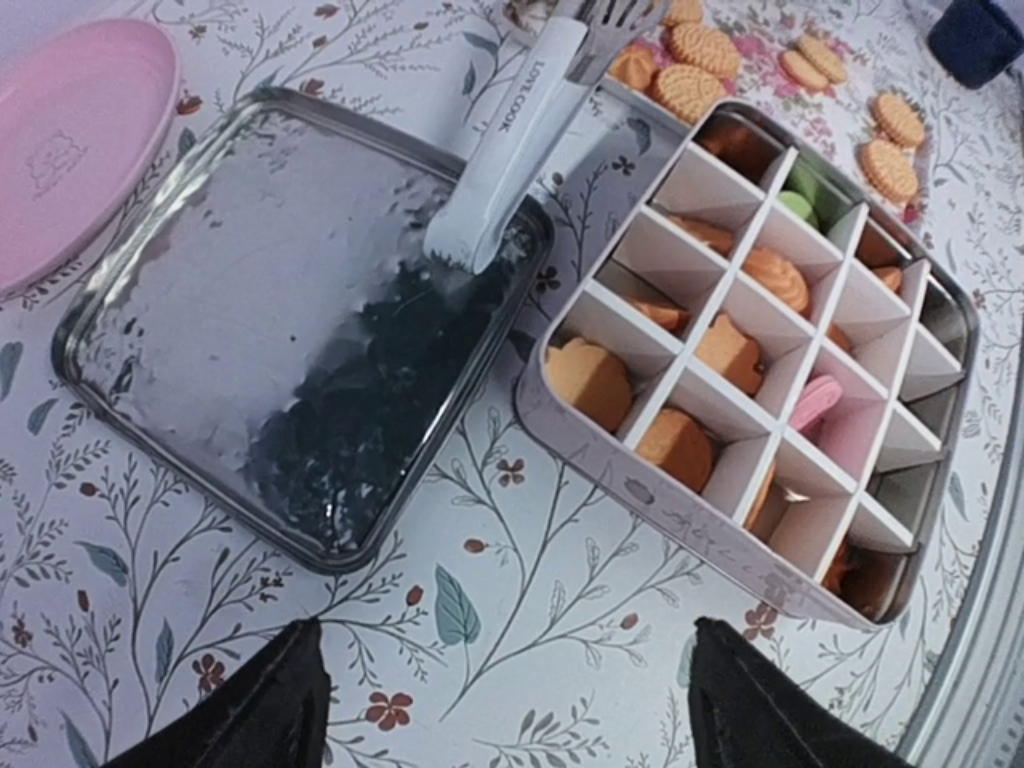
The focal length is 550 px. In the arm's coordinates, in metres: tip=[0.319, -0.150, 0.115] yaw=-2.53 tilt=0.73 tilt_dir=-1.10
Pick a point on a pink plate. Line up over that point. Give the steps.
Pink plate: pixel (87, 103)
Where the gripper would land: (472, 589)
Error right in the picture ≈ -0.246 m
Error up in the picture ≈ 0.250 m
Picture right, in the arm's axes = (cos(yaw), sin(yaw)) = (cos(-2.53), sin(-2.53)) = (-0.819, -0.574)
Picture up, in the arm's axes = (-sin(yaw), cos(yaw)) = (0.574, -0.819)
Move = error right × picture right + error up × picture up = -0.246 × (-0.819, -0.574) + 0.250 × (0.574, -0.819) = (0.345, -0.064) m
Goal = tip + move = (0.319, -0.150) + (0.345, -0.064) = (0.664, -0.214) m
Length of the move = √(0.345² + (-0.064)²) = 0.351 m
Lined up before the move (within 0.02 m)? 0.351 ≥ 0.02, so no
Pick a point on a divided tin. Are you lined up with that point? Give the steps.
Divided tin: pixel (861, 487)
Where the gripper would land: (472, 589)
Error right in the picture ≈ 0.146 m
Error up in the picture ≈ 0.032 m
Picture right, in the arm's axes = (cos(yaw), sin(yaw)) = (cos(-2.53), sin(-2.53)) = (-0.819, -0.574)
Picture up, in the arm's axes = (-sin(yaw), cos(yaw)) = (0.574, -0.819)
Move = error right × picture right + error up × picture up = 0.146 × (-0.819, -0.574) + 0.032 × (0.574, -0.819) = (-0.101, -0.110) m
Goal = tip + move = (0.319, -0.150) + (-0.101, -0.110) = (0.218, -0.260) m
Length of the move = √((-0.101)² + (-0.110)²) = 0.149 m
Lined up (within 0.02 m)? 0.149 ≥ 0.02, so no
